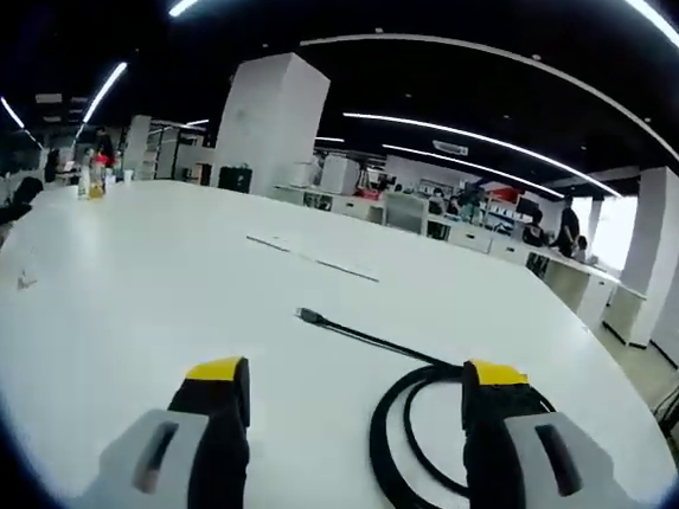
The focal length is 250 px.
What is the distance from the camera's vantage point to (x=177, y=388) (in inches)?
4.89

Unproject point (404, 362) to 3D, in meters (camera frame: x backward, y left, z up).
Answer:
(-0.204, -0.058, -0.098)

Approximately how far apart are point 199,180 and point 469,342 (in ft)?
13.799

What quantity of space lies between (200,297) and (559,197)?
21.563 ft

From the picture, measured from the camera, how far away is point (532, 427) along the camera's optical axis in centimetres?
4.4

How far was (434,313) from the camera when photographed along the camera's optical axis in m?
0.311

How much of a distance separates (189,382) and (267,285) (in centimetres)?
23.1

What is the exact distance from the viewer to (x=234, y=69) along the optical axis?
117.92 inches

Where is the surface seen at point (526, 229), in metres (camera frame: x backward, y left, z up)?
(-2.487, -2.342, 0.326)

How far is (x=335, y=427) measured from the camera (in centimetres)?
12.9

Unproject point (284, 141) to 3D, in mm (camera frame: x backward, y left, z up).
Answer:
(-3007, 735, 1488)

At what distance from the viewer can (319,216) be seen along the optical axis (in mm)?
959

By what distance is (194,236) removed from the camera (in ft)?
1.456

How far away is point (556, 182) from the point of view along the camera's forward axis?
3.923 meters

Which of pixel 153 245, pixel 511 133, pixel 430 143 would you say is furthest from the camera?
pixel 430 143

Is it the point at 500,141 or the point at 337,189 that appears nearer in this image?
the point at 337,189

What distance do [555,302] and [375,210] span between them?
202.4 centimetres

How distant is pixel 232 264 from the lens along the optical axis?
349 millimetres

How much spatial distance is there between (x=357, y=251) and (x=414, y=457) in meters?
0.457

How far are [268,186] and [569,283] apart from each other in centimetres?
377.7

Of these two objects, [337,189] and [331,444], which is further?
[337,189]

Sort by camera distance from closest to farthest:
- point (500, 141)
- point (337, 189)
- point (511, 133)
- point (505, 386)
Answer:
point (505, 386), point (337, 189), point (511, 133), point (500, 141)
